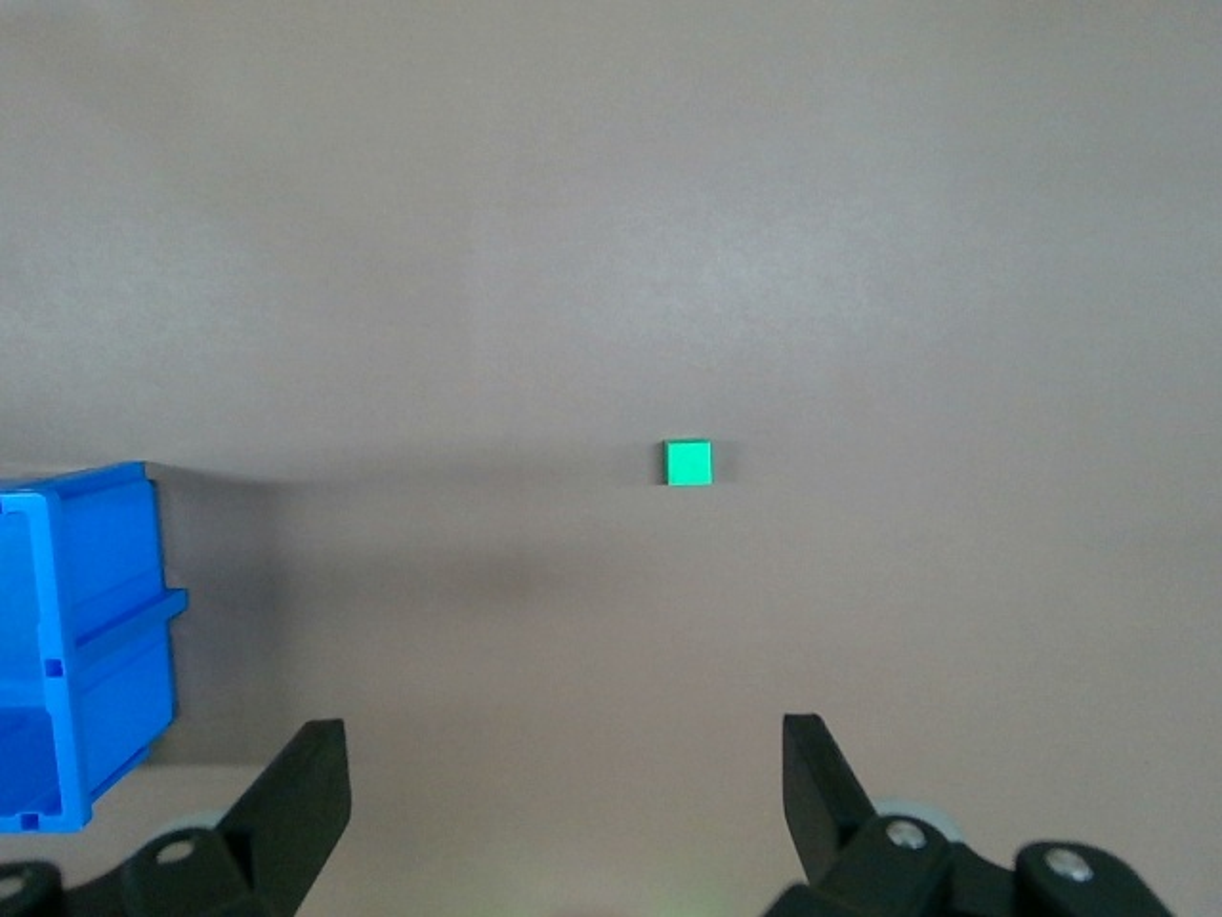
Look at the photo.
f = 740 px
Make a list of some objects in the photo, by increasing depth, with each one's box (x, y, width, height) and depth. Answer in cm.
1. blue plastic bin: [0, 464, 187, 369]; 54.3 cm
2. green cube: [664, 439, 50, 48]; 60.6 cm

